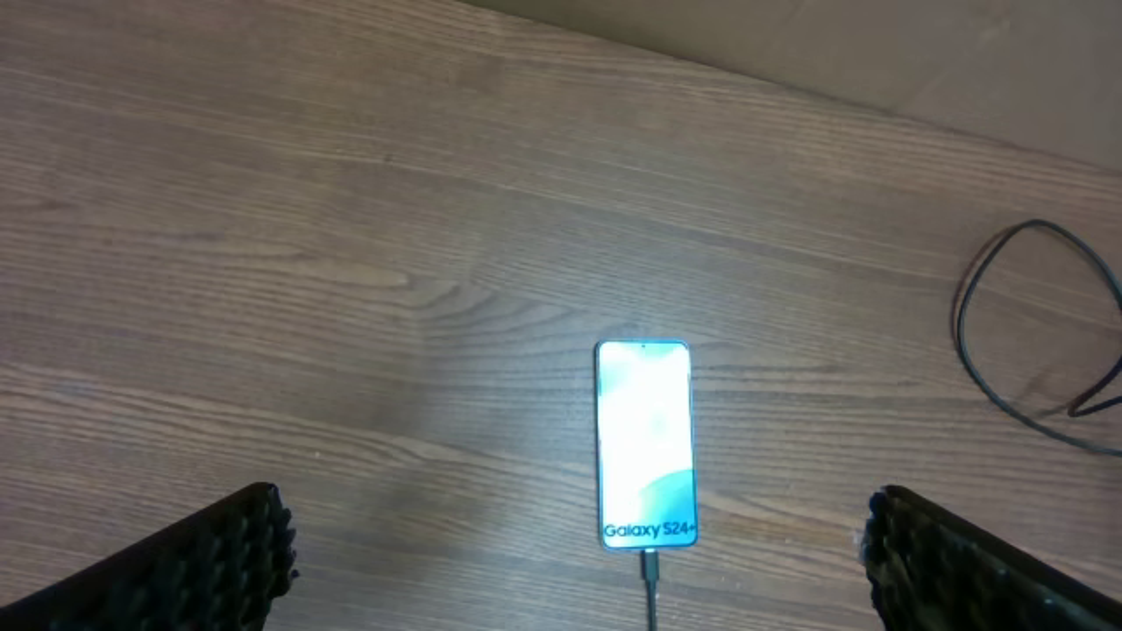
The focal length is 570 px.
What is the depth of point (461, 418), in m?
0.432
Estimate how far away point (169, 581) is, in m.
0.064
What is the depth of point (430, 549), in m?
0.411
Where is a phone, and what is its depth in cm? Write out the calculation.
Pixel: (644, 402)
Edges: (642, 341), (649, 548)
Size in the image = √((649 - 642)² + (548 - 341)²) = 207 px
Real size ≈ 15.6 cm
Depth = focal length · real size / size in the image = 570 · 15.6 / 207 = 43.0 cm
